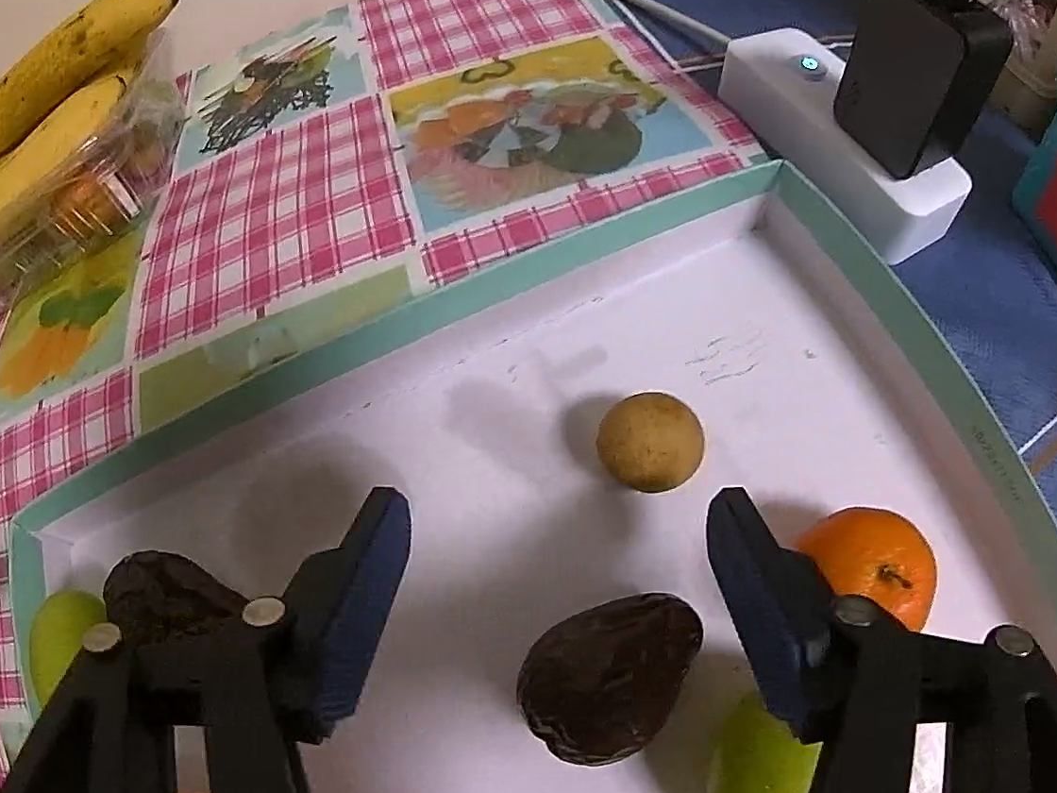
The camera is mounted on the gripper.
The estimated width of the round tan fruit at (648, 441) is 26mm.
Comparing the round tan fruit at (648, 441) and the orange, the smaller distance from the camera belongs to the orange.
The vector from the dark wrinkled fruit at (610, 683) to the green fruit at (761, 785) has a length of 40mm.
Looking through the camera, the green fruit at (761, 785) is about 86mm away.
